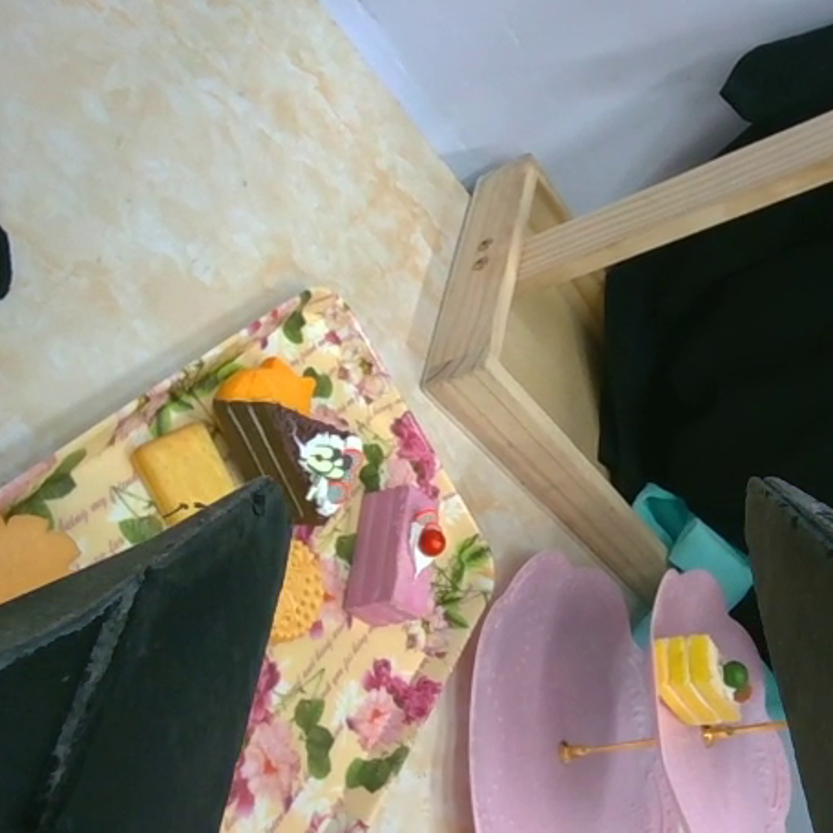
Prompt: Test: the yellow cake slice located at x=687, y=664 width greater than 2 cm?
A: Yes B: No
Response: A

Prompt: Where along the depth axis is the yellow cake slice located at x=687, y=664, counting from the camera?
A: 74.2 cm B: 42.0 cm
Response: B

